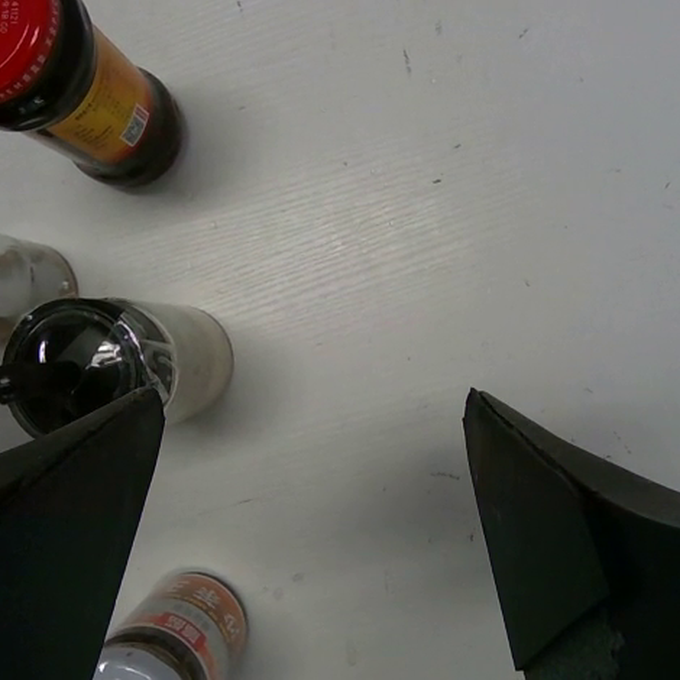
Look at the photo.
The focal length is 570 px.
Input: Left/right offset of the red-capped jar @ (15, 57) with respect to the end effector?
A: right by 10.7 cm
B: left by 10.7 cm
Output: B
